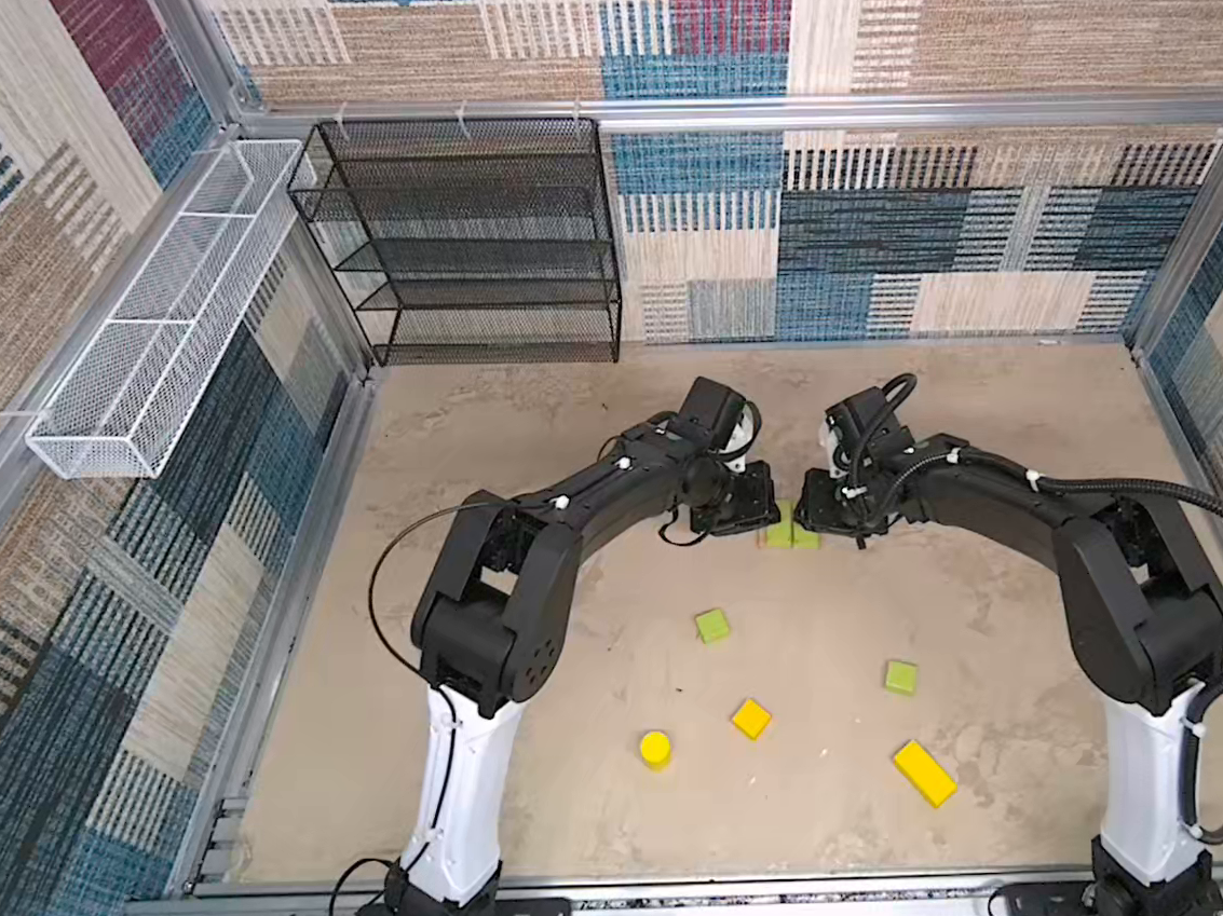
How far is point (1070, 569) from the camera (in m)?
0.557
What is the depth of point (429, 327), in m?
1.221
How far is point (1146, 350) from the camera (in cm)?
125.5
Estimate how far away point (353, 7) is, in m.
0.865
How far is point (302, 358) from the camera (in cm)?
112.7
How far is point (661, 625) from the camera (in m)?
0.947
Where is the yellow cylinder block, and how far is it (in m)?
(657, 751), 0.835 m
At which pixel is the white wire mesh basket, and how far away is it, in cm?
(141, 363), 75.3 cm
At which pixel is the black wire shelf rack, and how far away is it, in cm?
(451, 244), 112.6 cm
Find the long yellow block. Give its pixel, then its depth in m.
(913, 761), 0.846 m
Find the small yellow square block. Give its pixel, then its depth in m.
(751, 719), 0.873 m
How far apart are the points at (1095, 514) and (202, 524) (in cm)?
89.1
